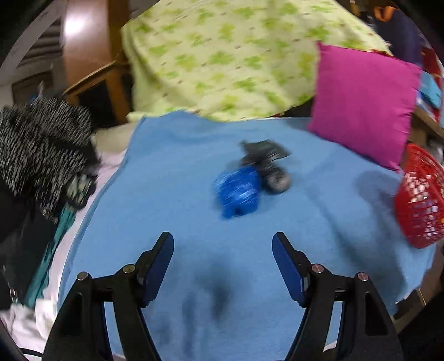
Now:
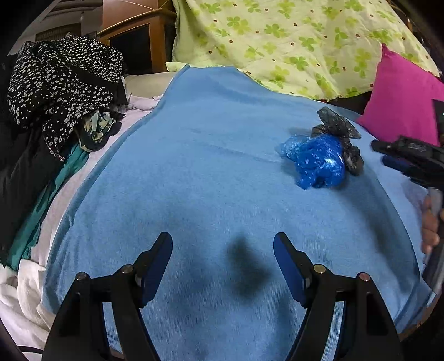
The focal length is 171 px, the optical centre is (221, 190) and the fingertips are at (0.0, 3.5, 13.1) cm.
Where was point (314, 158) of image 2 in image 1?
[226, 195]
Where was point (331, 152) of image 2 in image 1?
[241, 185]
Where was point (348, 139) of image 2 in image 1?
[270, 162]
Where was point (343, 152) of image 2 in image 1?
[265, 176]
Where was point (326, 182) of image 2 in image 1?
[243, 211]
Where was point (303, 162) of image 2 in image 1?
[221, 199]
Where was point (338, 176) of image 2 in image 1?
[250, 204]
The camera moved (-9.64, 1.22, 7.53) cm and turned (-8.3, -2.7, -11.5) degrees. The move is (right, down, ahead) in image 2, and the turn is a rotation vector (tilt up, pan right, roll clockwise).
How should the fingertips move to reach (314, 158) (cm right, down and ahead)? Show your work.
Same point in image 1: (226, 195)
Lens distortion: too large to triangulate
Depth ≈ 19.5 cm
Right of the camera ≈ 12.0 cm
Down from the camera ≈ -4.1 cm
Offset = (right, down, depth) - fingertips = (12.0, -4.1, 19.5) - (0.0, 3.5, 13.1) = (12.0, -7.6, 6.4) cm
Would the fingertips close on that exact spot? no
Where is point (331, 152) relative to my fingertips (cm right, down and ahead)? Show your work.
Same point in image 1: (241, 185)
Lens distortion: too large to triangulate
Depth ≈ 18.4 cm
Right of the camera ≈ 14.3 cm
Down from the camera ≈ -5.0 cm
Offset = (right, down, depth) - fingertips = (14.3, -5.0, 18.4) - (0.0, 3.5, 13.1) = (14.3, -8.5, 5.3) cm
Would the fingertips close on that exact spot? no
